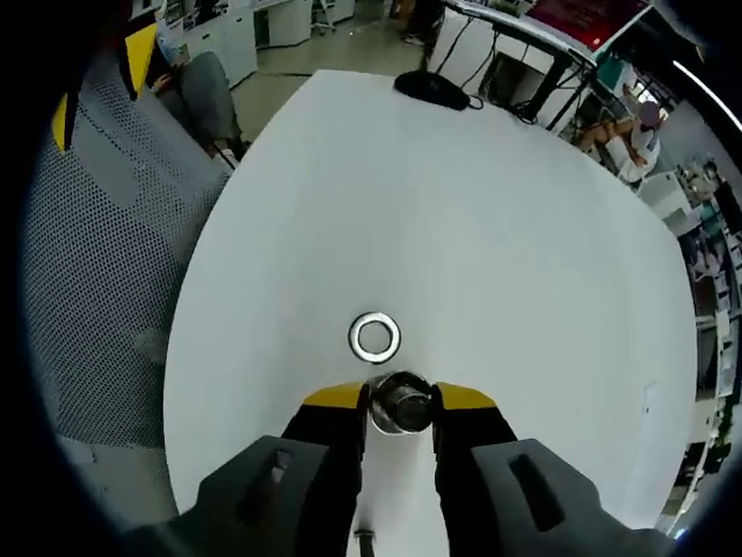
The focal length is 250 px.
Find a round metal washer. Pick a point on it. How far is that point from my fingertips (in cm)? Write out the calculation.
Where the fingertips would meet: at (408, 377), depth ≈ 12.8 cm
Round metal washer: at (379, 318), depth ≈ 17.1 cm
Forward = object depth − fingertip depth = 17.1 − 12.8 = 4.3 cm
Right of the fingertips ≈ -1.8 cm
Down from the fingertips ≈ -2.7 cm
Distance = √(forward² + right² + down²) = √(4.3² + (-1.8)² + (-2.7)²) = 5.4 cm
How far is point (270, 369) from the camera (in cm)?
14.9
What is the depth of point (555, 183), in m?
0.271
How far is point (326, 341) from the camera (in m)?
0.162
